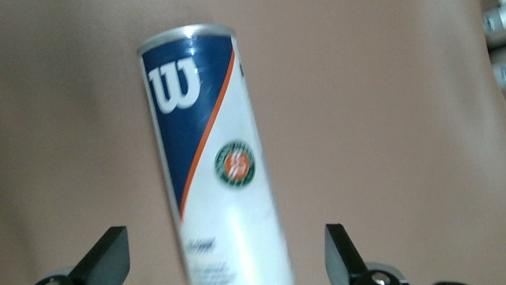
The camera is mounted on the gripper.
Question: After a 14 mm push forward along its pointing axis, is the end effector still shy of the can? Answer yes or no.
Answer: Yes

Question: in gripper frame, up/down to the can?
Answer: 17 mm up

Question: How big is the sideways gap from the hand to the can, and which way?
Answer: 7 mm left

